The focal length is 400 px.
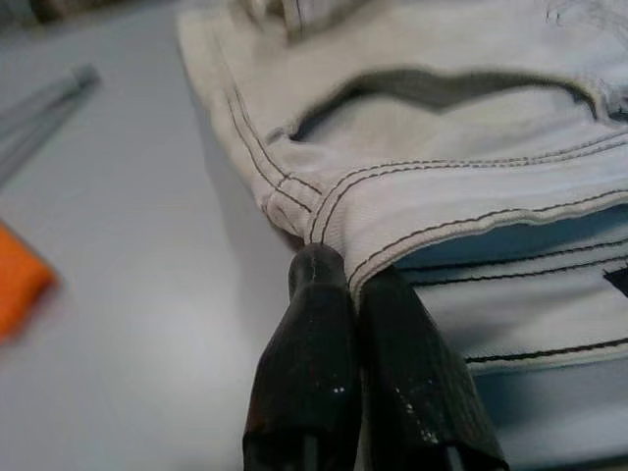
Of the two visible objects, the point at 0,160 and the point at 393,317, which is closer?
the point at 393,317

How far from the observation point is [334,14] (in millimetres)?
274

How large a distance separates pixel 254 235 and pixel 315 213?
0.158 feet

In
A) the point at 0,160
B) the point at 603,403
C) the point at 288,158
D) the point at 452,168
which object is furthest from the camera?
the point at 0,160

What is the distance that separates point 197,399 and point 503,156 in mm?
125

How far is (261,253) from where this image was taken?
150 millimetres

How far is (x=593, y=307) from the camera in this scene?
3.79 inches

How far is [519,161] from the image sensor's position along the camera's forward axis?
0.13 m

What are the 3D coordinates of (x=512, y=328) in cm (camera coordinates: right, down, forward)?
(4.6, 2.2, 9.5)

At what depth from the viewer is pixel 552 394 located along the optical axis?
0.09 metres

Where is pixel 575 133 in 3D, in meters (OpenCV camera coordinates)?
(0.089, -0.035, 0.138)

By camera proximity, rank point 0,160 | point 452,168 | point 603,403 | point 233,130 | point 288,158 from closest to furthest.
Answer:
point 603,403
point 452,168
point 288,158
point 233,130
point 0,160

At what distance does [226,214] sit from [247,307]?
53mm

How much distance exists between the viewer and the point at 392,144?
15.8 cm

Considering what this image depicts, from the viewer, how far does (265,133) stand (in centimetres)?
17.8

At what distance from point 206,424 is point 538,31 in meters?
0.21

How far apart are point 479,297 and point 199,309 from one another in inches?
3.67

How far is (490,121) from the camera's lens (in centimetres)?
15.3

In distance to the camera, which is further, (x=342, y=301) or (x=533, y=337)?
(x=533, y=337)

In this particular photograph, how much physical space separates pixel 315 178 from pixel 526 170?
0.213 feet

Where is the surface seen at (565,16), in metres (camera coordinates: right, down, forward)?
(0.121, -0.107, 0.194)

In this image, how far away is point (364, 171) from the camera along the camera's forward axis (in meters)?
0.11

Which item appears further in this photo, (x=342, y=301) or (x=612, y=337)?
(x=612, y=337)
